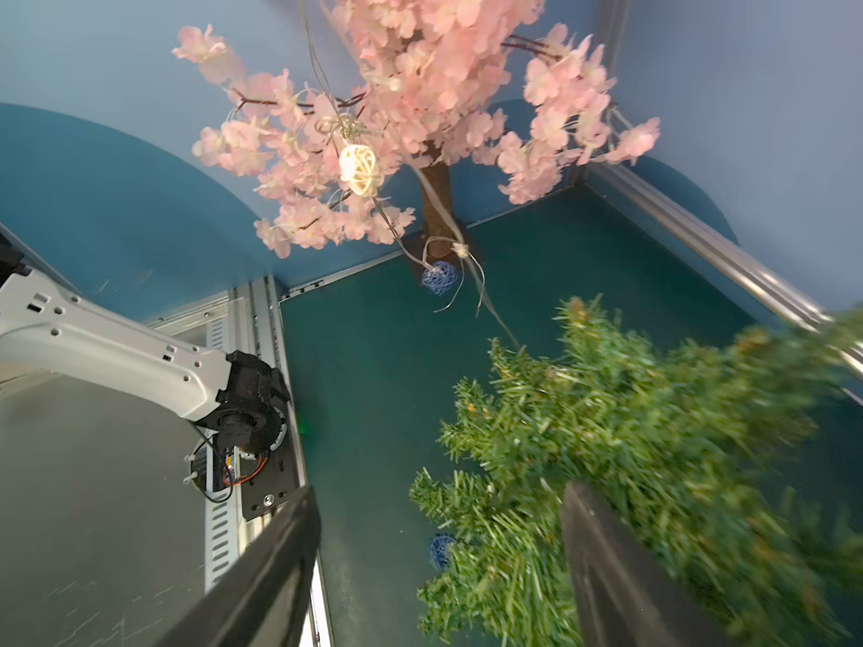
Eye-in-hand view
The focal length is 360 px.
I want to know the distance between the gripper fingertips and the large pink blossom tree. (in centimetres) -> 36.0 centimetres.
